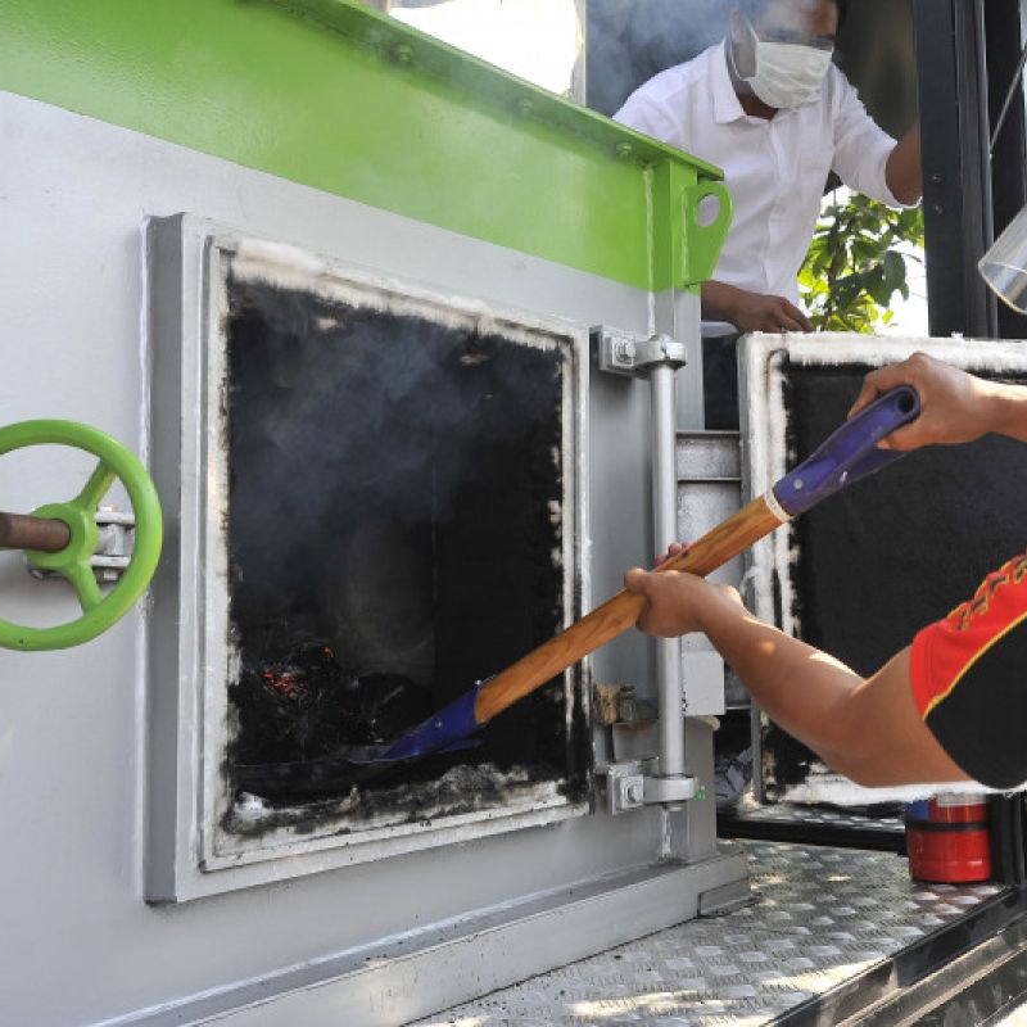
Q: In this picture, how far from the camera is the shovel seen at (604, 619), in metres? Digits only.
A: 1.9
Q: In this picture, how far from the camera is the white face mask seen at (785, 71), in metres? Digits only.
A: 3.1
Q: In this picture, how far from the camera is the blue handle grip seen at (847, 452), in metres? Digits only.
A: 1.9
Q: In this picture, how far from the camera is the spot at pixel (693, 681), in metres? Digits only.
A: 2.2
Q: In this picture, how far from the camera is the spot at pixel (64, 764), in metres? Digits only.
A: 1.6
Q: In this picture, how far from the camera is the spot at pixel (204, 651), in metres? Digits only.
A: 1.7
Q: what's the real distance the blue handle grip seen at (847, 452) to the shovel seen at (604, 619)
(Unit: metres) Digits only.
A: 0.3
